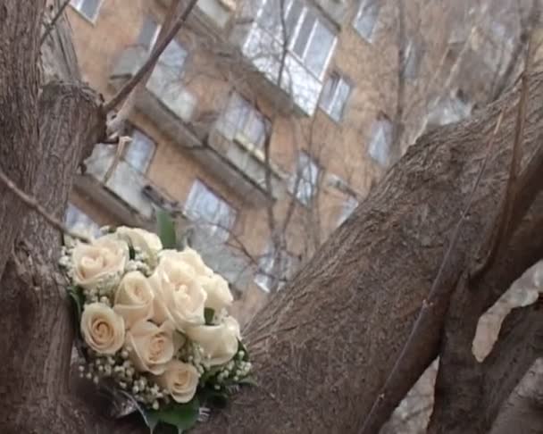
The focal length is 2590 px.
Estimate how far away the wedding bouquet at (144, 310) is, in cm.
304.7
